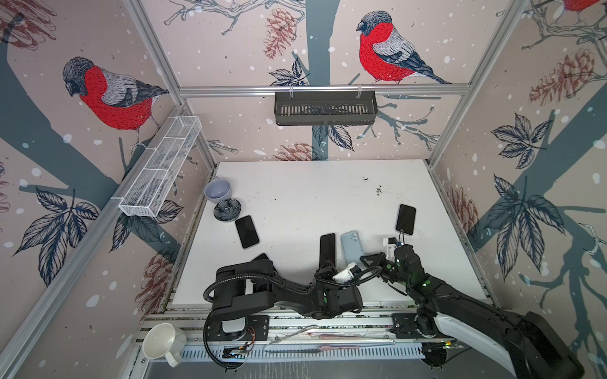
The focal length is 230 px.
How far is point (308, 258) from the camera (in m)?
0.897
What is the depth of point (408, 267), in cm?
64.9
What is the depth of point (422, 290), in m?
0.631
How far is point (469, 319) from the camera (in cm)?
52.6
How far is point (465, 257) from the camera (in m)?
0.909
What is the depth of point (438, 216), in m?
1.033
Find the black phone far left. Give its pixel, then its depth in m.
(249, 237), 0.958 m
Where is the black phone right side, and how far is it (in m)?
(407, 216), 1.035 m
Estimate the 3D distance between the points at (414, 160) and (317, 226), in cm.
68.0
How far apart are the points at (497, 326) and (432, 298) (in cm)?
15.5
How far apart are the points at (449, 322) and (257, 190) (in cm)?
88.6
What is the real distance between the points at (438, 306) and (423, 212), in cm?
51.7
